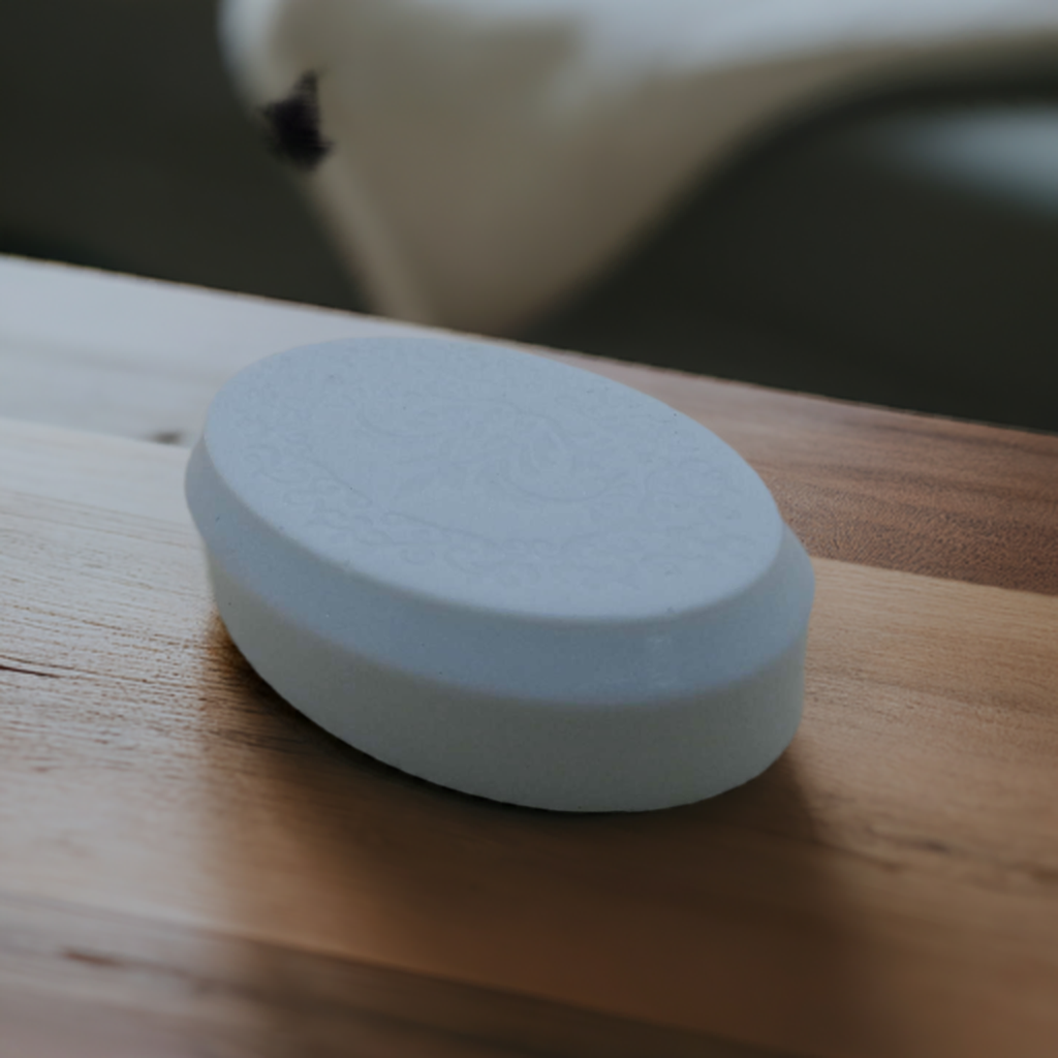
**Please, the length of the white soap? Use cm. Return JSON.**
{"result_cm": 8.4}

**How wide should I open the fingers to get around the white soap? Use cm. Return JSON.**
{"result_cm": 5.6}

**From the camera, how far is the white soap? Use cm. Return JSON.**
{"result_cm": 21.4}

